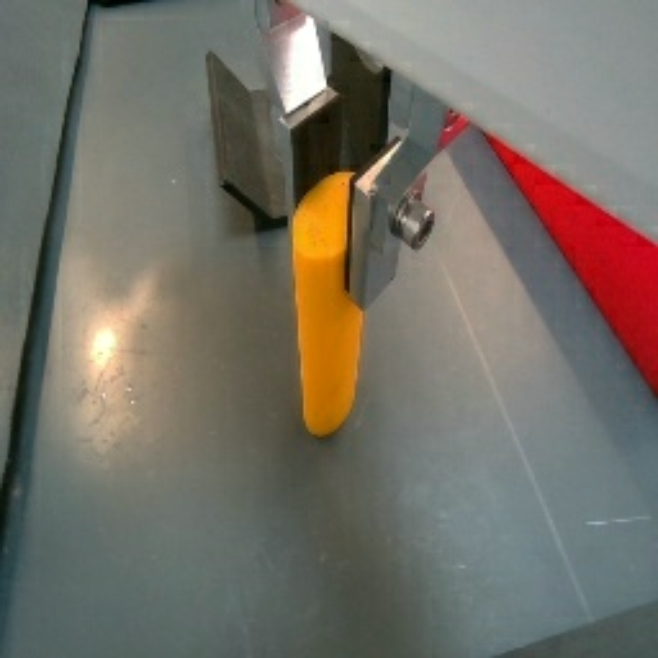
lens-to-point at 109,134 distance	32.3cm.
farther item, the point at 219,294 vs the point at 497,628	The point at 219,294.
camera range to the point at 106,273	25.8cm.
closest between the point at 487,443 and the point at 443,607	The point at 443,607.
measured depth of the point at 101,253	26.6cm.
distance between the point at 219,294 and the point at 106,273	7.7cm.
